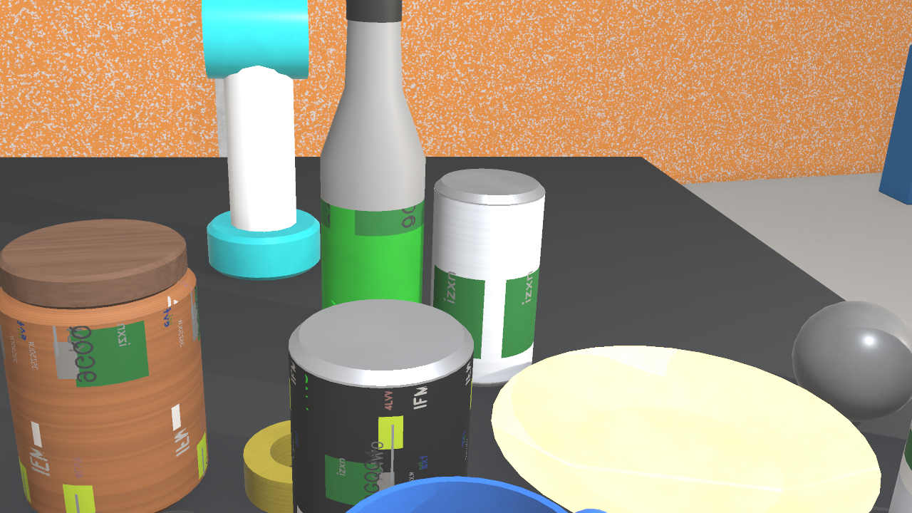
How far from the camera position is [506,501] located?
304 millimetres

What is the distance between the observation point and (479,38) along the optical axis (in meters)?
3.007

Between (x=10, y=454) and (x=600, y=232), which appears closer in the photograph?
(x=10, y=454)

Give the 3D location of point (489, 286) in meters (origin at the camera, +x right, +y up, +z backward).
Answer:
(0.019, -0.017, -0.513)

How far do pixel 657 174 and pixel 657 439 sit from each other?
59.8cm

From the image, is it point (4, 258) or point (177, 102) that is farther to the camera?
point (177, 102)

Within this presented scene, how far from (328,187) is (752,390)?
0.272m

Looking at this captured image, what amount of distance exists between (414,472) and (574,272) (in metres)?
0.412

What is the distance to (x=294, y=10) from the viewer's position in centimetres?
63.2

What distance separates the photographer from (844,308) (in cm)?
50.5

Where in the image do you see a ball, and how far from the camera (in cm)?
(856, 359), 48.4 cm

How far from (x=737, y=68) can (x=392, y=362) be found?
3319mm

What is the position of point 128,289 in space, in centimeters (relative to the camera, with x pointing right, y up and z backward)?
(-13.7, -1.4, -36.9)

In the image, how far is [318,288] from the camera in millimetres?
674

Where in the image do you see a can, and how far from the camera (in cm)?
[489,264], 50.8 cm

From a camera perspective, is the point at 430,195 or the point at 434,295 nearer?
the point at 434,295

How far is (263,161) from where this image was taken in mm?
667

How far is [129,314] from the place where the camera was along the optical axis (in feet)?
1.216

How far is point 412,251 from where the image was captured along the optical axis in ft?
1.659
